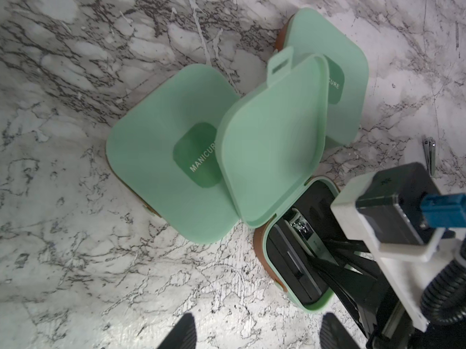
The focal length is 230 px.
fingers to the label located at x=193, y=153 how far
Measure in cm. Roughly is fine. The fingertips are 12 cm from the label located at x=193, y=153.
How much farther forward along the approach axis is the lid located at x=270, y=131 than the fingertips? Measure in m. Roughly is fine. Around 0.10 m to go.
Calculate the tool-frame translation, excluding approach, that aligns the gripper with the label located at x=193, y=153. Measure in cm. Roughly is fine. Aligning the claw with the label located at x=193, y=153 in gripper coordinates takes 4 cm left and 4 cm up.
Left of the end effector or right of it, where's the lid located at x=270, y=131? Right for the lid located at x=270, y=131.
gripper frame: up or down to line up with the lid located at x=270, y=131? To aim directly at the lid located at x=270, y=131, the end effector must shift, in its own frame, up.
